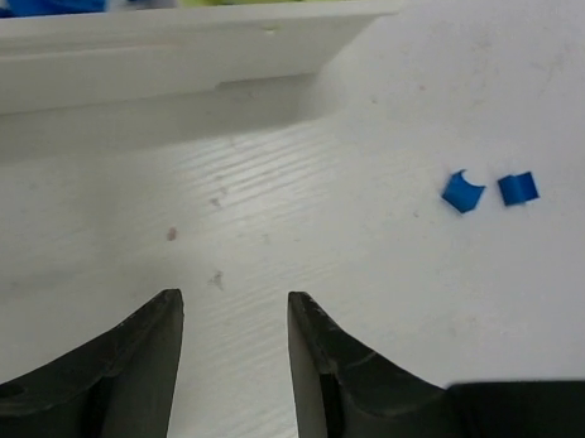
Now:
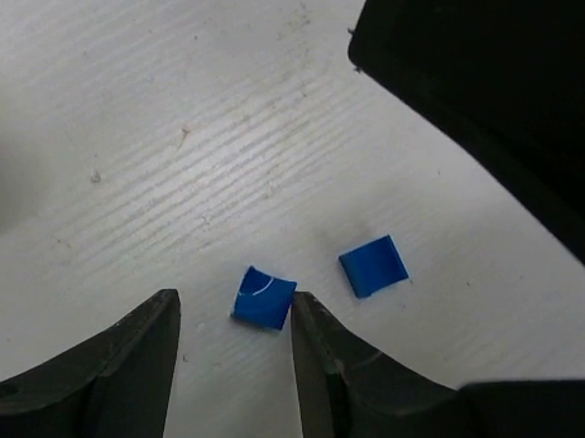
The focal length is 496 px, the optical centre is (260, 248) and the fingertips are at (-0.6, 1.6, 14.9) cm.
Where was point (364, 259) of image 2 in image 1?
[512, 183]
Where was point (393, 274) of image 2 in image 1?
[531, 194]
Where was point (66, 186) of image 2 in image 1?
[357, 101]
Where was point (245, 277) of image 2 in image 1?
[452, 177]
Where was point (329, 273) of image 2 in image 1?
[490, 187]
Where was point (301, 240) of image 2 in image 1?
[477, 165]
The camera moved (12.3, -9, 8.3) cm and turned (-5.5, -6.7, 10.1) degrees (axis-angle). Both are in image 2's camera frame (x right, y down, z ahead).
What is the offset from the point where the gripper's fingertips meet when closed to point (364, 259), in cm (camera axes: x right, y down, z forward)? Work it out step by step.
Same point in image 1: (512, 183)
Lens distortion: small
Corrected for the turn = (512, 183) rotated by (5.5, 6.7, -10.1) degrees = (575, 75)
Parallax in x = 575 - 364 = 211 px
Pixels from centre = 575 - 260 = 315 px
Depth = (focal length · move right - pixels from centre · move ahead) / parallax = (496 · 12.3 - 315 · 8.3) / 211 = (6100.8 - 2614.5) / 211 = 3486.3 / 211 = 16.5 cm
Right of the camera = (x - centre x) · depth / focal length = (364 - 260) · 16.5 / 496 = 3.5 cm
Down from the camera = (y - centre y) · depth / focal length = (259 - 248) · 16.5 / 496 = 0.4 cm
Offset = (right, down, depth) - fingertips = (3.5, 0.4, 16.5) - (-0.6, 1.6, 14.9) = (4.1, -1.2, 1.6) cm
Between the fingers? no
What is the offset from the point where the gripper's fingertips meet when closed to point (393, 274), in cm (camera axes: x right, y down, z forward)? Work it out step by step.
Same point in image 1: (531, 194)
Lens distortion: small
Corrected for the turn = (531, 194) rotated by (5.5, 6.7, -10.1) degrees = (599, 82)
Parallax in x = 599 - 393 = 206 px
Pixels from centre = 599 - 260 = 339 px
Depth = (focal length · move right - pixels from centre · move ahead) / parallax = (496 · 12.3 - 339 · 8.3) / 206 = (6100.8 - 2813.7) / 206 = 3287.1 / 206 = 16.0 cm
Right of the camera = (x - centre x) · depth / focal length = (393 - 260) · 16.0 / 496 = 4.3 cm
Down from the camera = (y - centre y) · depth / focal length = (274 - 248) · 16.0 / 496 = 0.8 cm
Offset = (right, down, depth) - fingertips = (4.3, 0.8, 16.0) - (-0.6, 1.6, 14.9) = (4.9, -0.8, 1.1) cm
Between the fingers? maybe
